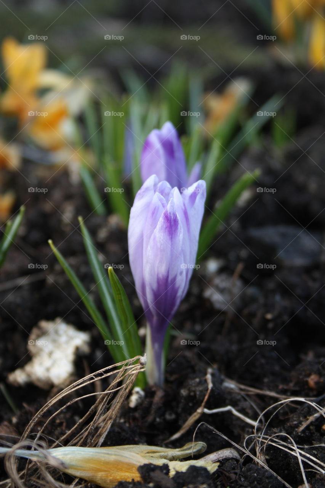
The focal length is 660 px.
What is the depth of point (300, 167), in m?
0.491
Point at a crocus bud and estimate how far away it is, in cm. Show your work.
Pixel: (163, 256)
Opposite edges: (151, 382), (168, 185)
Size in the image = sqrt((168 - 151)^2 + (382 - 185)^2) = 198 px
Physical size ≈ 8.1 cm
Depth = focal length * physical size / size in the image = 660 * 8.1 / 198 = 27.0 cm
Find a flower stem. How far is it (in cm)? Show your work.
Pixel: (154, 357)
Opposite edges: (148, 324), (156, 384)
Size in the image = sqrt((156 - 148)^2 + (384 - 324)^2) = 61 px
Physical size ≈ 2.7 cm
Depth = focal length * physical size / size in the image = 660 * 2.7 / 61 = 29.2 cm
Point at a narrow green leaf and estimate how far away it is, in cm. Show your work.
Pixel: (104, 289)
Opposite edges: (79, 216), (127, 358)
Size in the image = sqrt((127 - 79)^2 + (358 - 216)^2) = 150 px
Physical size ≈ 6.8 cm
Depth = focal length * physical size / size in the image = 660 * 6.8 / 150 = 29.9 cm
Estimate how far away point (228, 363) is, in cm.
33.6
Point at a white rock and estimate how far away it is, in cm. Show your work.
Pixel: (51, 355)
Opposite edges: (23, 385), (76, 328)
Size in the image = sqrt((76 - 23)^2 + (385 - 328)^2) = 78 px
Physical size ≈ 4.0 cm
Depth = focal length * physical size / size in the image = 660 * 4.0 / 78 = 33.8 cm
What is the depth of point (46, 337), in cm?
35.2
